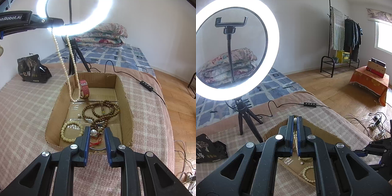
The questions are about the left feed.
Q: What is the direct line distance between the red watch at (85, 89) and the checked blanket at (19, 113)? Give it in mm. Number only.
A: 273
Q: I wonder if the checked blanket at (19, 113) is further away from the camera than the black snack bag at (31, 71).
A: no
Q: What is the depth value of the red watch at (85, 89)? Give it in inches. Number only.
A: 10.6
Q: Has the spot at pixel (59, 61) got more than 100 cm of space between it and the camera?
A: no
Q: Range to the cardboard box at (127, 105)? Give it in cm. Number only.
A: 21.8
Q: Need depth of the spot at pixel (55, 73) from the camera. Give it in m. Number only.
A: 0.461
